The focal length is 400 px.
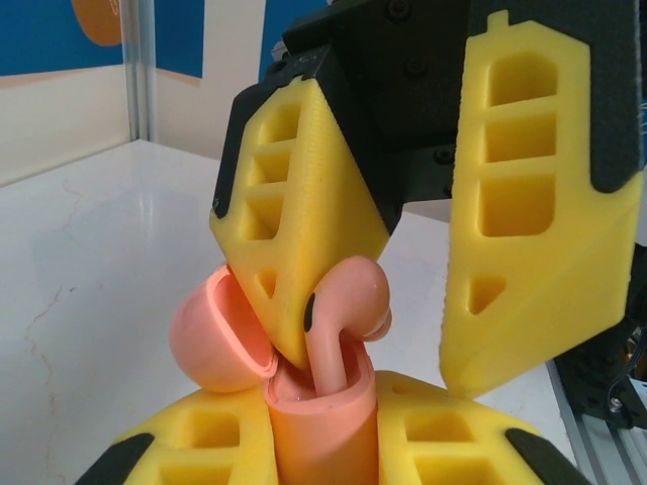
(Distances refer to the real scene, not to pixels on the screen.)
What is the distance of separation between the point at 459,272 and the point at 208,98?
2.580ft

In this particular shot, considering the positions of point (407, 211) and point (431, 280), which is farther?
point (407, 211)

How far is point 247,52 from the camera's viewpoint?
0.702 meters

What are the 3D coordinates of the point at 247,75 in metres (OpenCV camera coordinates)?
(-0.140, -0.303, 0.720)

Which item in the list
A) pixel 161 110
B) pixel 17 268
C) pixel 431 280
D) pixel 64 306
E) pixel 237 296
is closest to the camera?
pixel 237 296

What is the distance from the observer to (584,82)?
0.204 ft

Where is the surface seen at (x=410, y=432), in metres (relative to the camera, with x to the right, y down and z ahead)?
(0.015, 0.033, 0.069)

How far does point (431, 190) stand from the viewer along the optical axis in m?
0.138

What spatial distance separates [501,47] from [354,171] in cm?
4.6

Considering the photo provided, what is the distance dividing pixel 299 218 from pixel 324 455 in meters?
0.044

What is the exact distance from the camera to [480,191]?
0.212 feet

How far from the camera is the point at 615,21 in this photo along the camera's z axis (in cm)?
6.3

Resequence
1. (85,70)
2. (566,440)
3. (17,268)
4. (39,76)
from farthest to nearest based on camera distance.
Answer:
1. (85,70)
2. (39,76)
3. (17,268)
4. (566,440)

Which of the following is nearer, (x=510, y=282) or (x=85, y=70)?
(x=510, y=282)

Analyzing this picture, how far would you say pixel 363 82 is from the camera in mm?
114

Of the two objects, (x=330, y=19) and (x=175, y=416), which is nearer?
(x=175, y=416)

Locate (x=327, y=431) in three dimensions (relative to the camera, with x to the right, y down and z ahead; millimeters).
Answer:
(0, 31, 65)

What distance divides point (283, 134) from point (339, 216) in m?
0.025

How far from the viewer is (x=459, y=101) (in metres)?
0.112

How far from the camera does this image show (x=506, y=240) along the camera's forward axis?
6.0cm

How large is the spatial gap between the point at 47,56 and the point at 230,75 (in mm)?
281

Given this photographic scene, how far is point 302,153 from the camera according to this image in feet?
0.289

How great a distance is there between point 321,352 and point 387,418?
0.66 inches
